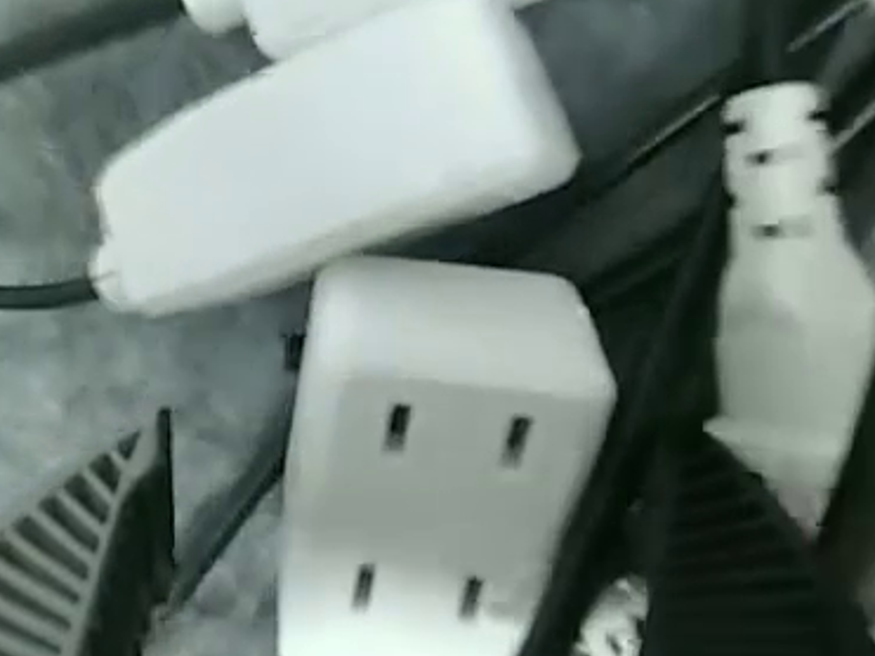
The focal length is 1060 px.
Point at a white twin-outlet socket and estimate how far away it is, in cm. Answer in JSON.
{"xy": [442, 463], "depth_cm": 11.6}
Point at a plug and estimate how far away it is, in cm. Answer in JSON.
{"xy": [793, 310], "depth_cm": 11.5}
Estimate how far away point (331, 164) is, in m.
0.12
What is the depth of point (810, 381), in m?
0.12
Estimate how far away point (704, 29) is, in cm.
13.1
